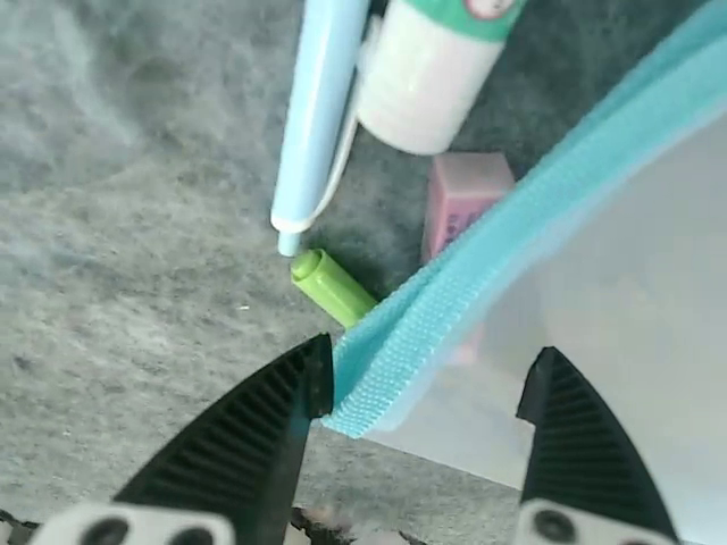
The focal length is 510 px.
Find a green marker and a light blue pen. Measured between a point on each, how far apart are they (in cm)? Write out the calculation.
Green marker: pixel (332, 288), depth ~ 12.6 cm
Light blue pen: pixel (320, 114), depth ~ 9.9 cm
Gap across the image ~ 3.5 cm
Depth gap = 12.6 - 9.9 = 2.7 cm
Straight-line distance = sqrt(gap across the image**2 + depth gap**2) = sqrt(3.5**2 + 2.7**2) = 4.4 cm
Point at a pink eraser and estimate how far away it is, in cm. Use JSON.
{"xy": [466, 199], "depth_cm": 10.4}
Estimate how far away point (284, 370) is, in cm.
11.5
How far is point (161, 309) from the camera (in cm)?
14.8
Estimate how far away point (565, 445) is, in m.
0.092
